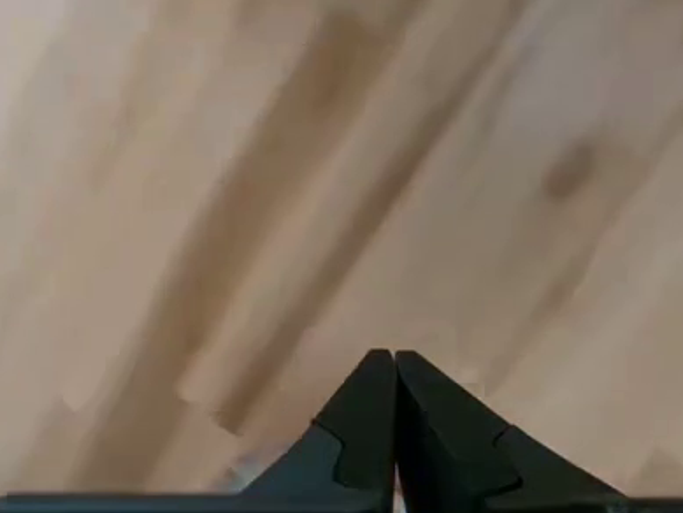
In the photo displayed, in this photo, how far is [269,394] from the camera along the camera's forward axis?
32.9 cm

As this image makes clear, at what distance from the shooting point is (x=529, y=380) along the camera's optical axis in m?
0.313

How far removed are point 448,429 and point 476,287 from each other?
25.0 centimetres

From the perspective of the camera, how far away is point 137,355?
13.29 inches

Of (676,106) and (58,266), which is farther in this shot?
(58,266)

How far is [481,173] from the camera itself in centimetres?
31.4

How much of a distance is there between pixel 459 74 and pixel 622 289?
14.7 centimetres

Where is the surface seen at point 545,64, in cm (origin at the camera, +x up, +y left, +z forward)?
(10.4, -11.0, 30.9)

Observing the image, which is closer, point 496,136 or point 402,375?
point 402,375

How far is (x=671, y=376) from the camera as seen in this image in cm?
30.4

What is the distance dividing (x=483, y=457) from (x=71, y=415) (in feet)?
1.117

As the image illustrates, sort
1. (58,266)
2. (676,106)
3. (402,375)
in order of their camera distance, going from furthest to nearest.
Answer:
(58,266) → (676,106) → (402,375)

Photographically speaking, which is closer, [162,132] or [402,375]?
[402,375]

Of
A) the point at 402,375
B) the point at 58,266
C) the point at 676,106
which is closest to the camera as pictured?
the point at 402,375

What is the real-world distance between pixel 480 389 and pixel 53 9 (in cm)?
33.0

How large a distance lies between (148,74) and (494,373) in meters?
0.261

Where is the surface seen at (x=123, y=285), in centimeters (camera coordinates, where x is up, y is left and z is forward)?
(-1.7, 12.9, 33.8)

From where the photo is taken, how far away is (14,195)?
1.130 feet

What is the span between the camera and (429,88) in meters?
0.316

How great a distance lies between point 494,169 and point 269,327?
154 mm

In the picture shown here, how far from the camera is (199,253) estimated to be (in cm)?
33.2

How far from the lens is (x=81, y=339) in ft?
1.120

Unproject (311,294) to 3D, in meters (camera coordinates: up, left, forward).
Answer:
(-0.022, 0.017, 0.325)
